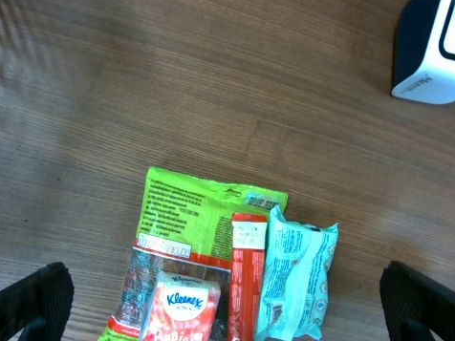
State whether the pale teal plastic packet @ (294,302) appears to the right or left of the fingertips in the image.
Right.

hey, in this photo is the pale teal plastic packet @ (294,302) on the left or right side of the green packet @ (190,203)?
Right.

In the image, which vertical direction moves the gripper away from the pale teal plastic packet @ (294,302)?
Up.

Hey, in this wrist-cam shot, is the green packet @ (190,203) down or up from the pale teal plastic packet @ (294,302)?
Up.

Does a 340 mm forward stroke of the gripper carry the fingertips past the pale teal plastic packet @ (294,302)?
Yes.

